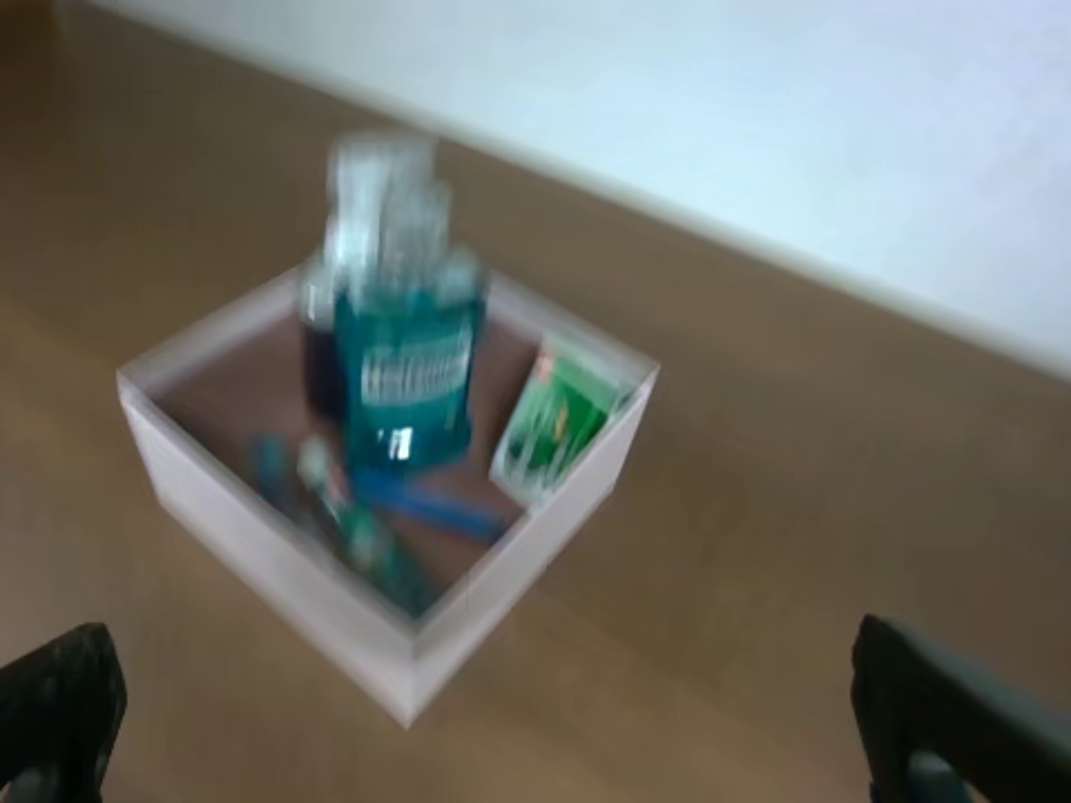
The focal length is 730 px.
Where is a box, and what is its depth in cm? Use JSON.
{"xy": [235, 355], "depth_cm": 39.8}
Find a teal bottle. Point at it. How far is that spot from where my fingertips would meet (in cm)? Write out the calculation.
Where the fingertips would meet: at (467, 664), depth ≈ 9.5 cm
Teal bottle: at (413, 302), depth ≈ 34.2 cm
Ahead = object depth - fingertip depth = 34.2 - 9.5 = 24.7 cm
Right of the fingertips ≈ -2.6 cm
Down from the fingertips ≈ -8.0 cm
Distance = sqrt(ahead^2 + right^2 + down^2) = sqrt(24.7^2 + (-2.6)^2 + (-8.0)^2) = 26.1 cm
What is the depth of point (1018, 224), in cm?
52.5
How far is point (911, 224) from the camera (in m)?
0.564
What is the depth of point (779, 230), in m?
0.622
